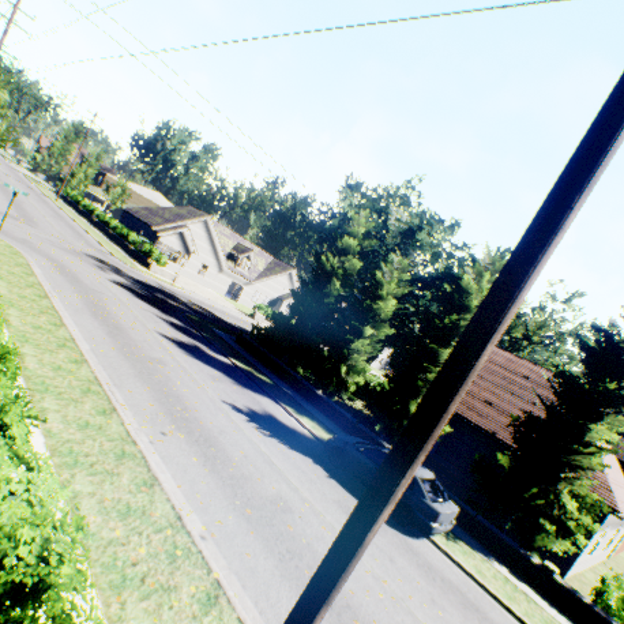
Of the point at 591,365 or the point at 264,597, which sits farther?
the point at 591,365

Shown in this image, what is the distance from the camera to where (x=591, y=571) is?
67.4 feet

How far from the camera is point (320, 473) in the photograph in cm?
1360

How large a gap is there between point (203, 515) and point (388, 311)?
59.1 ft

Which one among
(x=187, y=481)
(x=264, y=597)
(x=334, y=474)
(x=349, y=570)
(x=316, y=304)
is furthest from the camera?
(x=316, y=304)

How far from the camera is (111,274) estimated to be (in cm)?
2753

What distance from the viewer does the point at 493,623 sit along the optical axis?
33.1ft

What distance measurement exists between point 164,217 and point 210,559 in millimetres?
49494

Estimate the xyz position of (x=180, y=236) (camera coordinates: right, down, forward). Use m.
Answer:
(-14.77, -8.19, 49.29)

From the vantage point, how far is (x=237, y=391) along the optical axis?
57.5ft

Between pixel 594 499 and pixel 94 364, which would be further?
pixel 594 499

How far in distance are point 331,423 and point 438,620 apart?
39.5 ft

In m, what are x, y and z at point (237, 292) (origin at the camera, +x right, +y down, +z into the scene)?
(-9.86, -2.34, 57.38)

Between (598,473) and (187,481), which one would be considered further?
(598,473)

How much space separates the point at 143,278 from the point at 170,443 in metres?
25.7

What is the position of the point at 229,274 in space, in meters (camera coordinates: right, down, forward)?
(-10.68, -4.54, 56.28)

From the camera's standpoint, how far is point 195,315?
1155 inches

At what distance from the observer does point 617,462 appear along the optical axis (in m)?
25.9

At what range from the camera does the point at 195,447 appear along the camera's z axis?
1062 centimetres

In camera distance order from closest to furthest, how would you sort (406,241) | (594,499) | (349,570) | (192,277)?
(349,570) → (594,499) → (406,241) → (192,277)

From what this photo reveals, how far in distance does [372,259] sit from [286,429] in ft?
57.8

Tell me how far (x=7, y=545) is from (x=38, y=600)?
947mm

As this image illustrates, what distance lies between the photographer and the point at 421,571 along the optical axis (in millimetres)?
10687
